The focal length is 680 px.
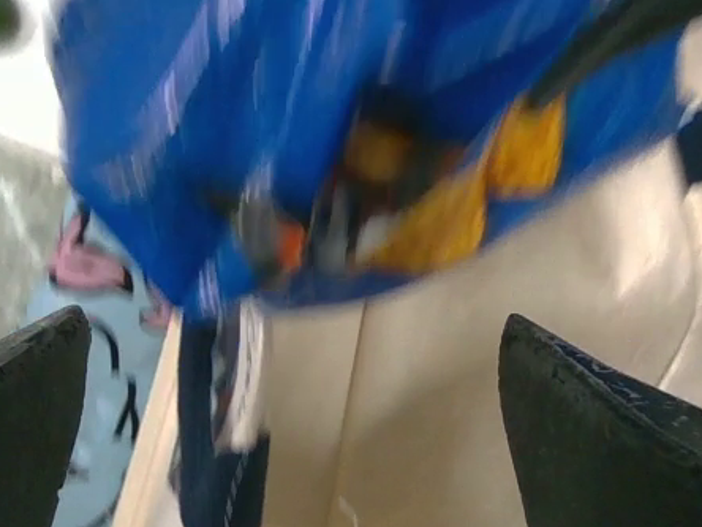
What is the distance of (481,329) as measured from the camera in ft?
1.667

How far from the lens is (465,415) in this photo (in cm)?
48.9

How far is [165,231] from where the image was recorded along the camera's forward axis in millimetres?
87

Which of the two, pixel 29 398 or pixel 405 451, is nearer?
pixel 29 398

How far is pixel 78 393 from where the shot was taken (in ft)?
0.461

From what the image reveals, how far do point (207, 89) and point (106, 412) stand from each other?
35.8 cm

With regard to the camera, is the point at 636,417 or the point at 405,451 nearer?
the point at 636,417

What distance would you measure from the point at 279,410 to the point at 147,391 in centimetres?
9.9

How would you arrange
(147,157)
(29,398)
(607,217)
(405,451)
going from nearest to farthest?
(147,157)
(29,398)
(607,217)
(405,451)

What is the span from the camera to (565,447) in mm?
109

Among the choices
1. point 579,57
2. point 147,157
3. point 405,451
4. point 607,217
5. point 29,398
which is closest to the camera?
point 147,157

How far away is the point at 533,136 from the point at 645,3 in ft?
0.154

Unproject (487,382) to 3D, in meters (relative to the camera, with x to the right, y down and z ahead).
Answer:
(0.098, 0.085, 0.497)

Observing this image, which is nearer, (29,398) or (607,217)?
(29,398)

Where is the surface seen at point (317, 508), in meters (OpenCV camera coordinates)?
(-0.023, 0.164, 0.460)

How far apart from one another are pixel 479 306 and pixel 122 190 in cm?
44.7

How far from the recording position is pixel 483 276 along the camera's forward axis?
0.519 m

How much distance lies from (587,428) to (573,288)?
31.0 cm

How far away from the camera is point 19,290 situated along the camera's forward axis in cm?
48.4

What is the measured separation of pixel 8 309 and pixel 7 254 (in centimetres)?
4.2

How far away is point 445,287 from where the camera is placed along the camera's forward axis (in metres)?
0.514

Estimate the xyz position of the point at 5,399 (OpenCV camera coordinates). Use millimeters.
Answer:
(-55, 22, 106)

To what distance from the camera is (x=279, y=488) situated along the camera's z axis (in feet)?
1.515
